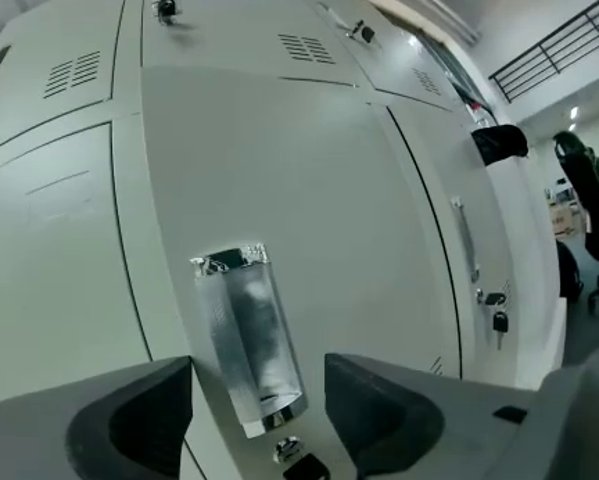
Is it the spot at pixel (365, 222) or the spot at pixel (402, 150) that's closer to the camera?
the spot at pixel (365, 222)
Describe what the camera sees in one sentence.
A wide-angle view of pale grey metal lockers with a shiny recessed handle between two dark gripper fingers, keys hanging from locks, and a room with a railing off to the right.
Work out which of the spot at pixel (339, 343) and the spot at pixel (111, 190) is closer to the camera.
the spot at pixel (111, 190)
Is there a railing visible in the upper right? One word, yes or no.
Yes
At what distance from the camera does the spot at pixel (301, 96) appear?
~22.5cm
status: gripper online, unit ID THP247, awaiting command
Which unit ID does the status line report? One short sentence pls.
The unit ID is THP247.
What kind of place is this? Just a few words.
Indoor room, possibly an office
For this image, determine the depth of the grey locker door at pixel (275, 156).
~19.4cm
